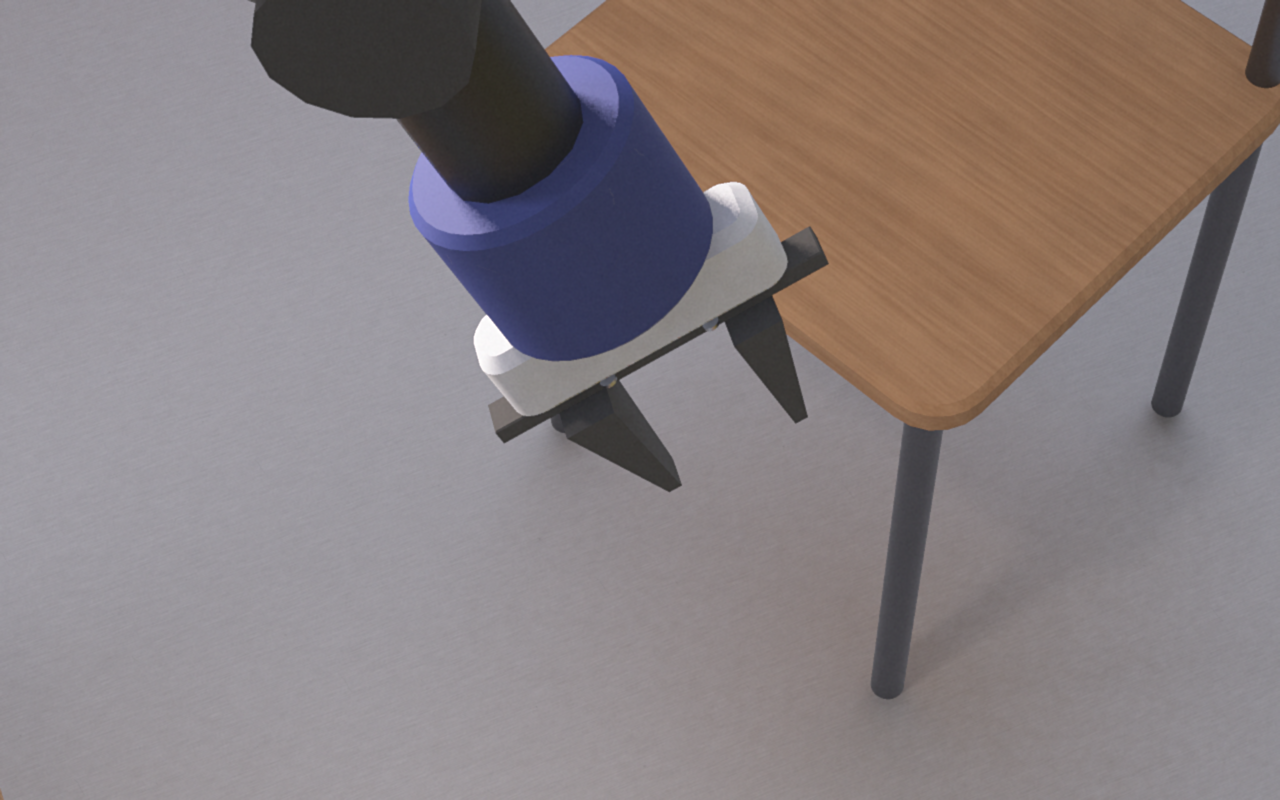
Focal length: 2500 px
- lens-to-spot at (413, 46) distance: 0.60 metres
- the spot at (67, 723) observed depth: 2.09 metres
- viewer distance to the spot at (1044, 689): 2.09 metres
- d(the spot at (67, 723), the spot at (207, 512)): 0.22 metres
